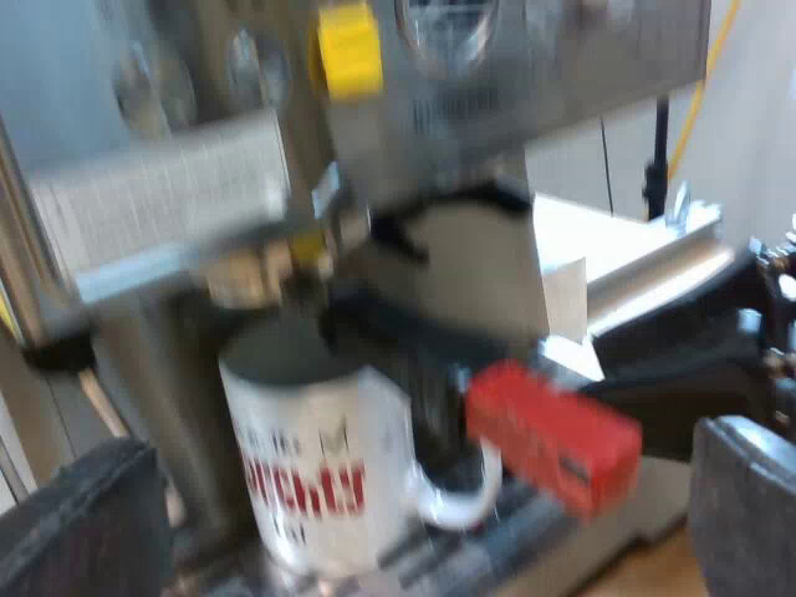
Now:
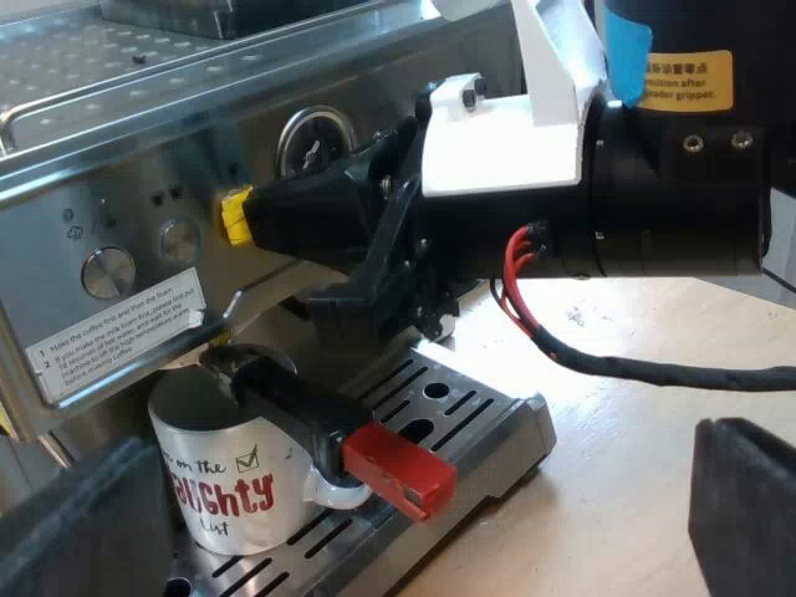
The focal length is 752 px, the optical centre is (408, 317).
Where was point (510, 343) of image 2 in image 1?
hidden
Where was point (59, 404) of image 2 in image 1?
[76, 283]
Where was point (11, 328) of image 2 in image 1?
[9, 146]
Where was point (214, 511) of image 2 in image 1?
[290, 510]
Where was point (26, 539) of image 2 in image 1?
on the gripper
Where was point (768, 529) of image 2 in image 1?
on the gripper
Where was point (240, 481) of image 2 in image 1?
[325, 471]
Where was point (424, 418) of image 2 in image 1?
hidden
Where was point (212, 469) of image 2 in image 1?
[290, 450]
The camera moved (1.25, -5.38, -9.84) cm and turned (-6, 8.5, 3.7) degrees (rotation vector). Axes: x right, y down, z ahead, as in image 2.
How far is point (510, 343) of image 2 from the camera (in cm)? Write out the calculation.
Same point in image 1: hidden, so can't triangulate
Depth by eye ≈ 68.8 cm
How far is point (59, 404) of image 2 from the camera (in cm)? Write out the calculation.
Same point in image 1: (76, 283)
Lens distortion: small
Without the rotation = (76, 283) rotated by (6, -8.5, -3.7) degrees = (-76, 225)
Shift in y = 225 - 404 = -179 px
Pixels from centre = 225 - 317 = -92 px
Depth = (focal length · move down - pixels from centre · move ahead) / shift = (752 · (-5.38) - (-92) · (-9.84)) / (-179) = (-4045.76 - 905.28) / (-179) = -4951.04 / (-179) = 27.7 cm
